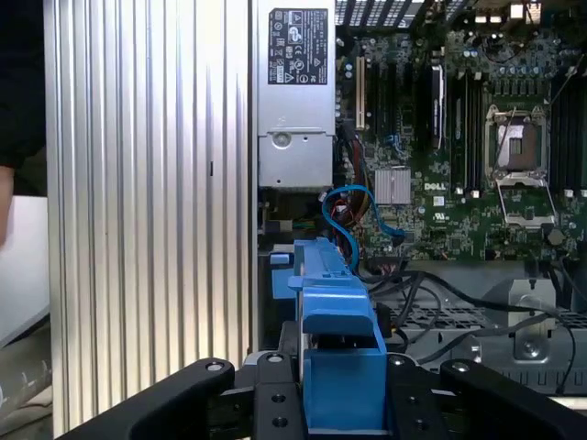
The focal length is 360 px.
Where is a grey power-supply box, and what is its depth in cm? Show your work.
Position in the image: (296, 41)
Edge pixels: (258, 93), (334, 93)
Apparent size = 334 - 258 = 76 px
True size ≈ 6.4 cm
Distance = focal length * true size / apparent size = 360 * 6.4 / 76 = 30.3 cm
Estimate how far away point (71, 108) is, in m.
0.470
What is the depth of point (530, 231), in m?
0.456
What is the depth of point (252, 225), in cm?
30.5
